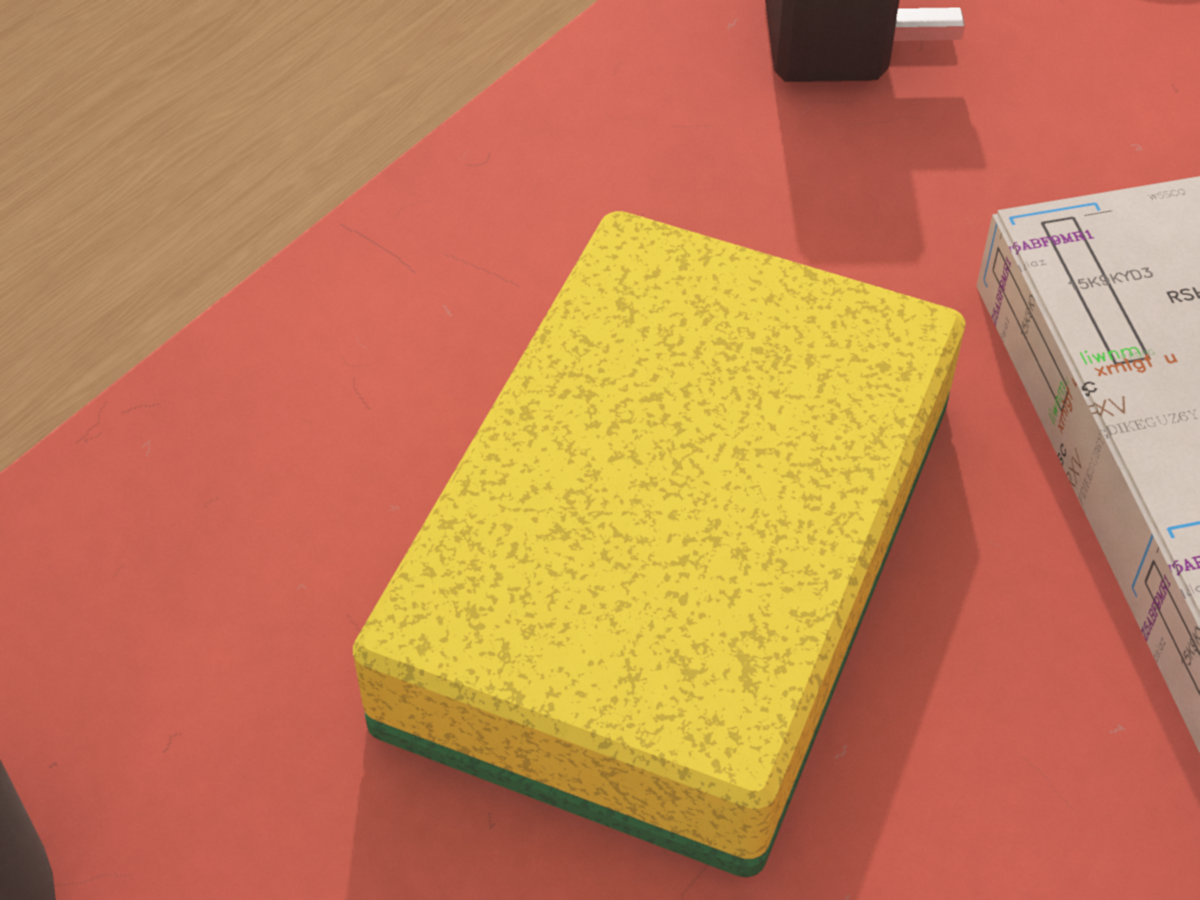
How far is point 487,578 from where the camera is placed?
1.073ft

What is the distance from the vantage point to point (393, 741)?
1.102 feet

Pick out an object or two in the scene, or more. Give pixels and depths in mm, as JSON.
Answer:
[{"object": "sponge", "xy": [664, 540], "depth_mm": 332}]

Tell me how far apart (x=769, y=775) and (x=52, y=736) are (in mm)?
129

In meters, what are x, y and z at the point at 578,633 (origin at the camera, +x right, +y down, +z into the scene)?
(-0.004, 0.031, 0.320)

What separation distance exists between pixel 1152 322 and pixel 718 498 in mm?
98

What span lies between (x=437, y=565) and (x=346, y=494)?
1.96 inches

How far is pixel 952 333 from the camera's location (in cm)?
36.2

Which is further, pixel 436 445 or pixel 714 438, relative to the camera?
pixel 436 445

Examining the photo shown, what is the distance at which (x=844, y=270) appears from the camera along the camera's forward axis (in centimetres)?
40.9

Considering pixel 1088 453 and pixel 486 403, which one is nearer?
pixel 1088 453

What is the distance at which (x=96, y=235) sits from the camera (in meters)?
1.677

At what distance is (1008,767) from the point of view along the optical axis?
0.336 meters

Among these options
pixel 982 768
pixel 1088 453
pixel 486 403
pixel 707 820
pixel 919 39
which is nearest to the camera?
pixel 707 820

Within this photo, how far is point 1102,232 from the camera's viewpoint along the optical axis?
1.264 ft

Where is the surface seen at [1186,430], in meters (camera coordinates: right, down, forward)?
(0.108, -0.004, 0.354)

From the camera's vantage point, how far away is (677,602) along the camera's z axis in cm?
32.4

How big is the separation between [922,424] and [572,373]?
0.065 meters
